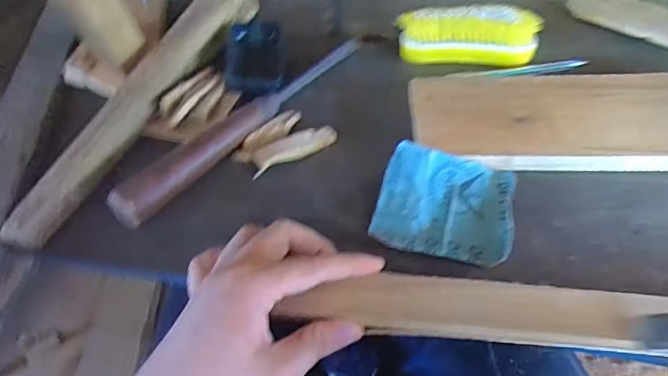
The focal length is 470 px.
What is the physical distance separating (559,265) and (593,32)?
31.7cm

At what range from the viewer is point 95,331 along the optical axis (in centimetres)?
100.8

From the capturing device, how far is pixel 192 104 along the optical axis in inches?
16.31

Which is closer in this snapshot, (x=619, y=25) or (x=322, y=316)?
(x=322, y=316)

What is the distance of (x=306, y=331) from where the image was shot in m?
0.272

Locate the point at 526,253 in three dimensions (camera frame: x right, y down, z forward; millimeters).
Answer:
(129, 44, 316)

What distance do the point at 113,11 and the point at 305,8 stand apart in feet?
0.658

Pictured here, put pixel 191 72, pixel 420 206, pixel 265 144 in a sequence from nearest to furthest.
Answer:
pixel 420 206
pixel 265 144
pixel 191 72

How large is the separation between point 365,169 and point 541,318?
0.549ft

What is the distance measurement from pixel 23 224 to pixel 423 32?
37.5 cm

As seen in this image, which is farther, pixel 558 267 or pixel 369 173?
pixel 369 173

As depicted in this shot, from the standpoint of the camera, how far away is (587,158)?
0.352 m

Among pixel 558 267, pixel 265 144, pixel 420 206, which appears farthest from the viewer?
pixel 265 144

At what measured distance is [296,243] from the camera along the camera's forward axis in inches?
11.79

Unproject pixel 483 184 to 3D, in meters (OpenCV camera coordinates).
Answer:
(0.113, -0.003, 0.357)

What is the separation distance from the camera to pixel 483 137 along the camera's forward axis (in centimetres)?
38.2

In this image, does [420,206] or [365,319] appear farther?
[420,206]

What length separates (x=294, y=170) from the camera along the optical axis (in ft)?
1.237

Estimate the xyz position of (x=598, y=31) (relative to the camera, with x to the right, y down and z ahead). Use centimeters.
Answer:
(27.9, -16.5, 50.1)

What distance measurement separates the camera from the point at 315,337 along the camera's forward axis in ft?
0.892

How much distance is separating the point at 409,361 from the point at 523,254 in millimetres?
157

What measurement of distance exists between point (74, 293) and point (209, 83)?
832mm

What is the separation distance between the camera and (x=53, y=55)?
1.495 feet
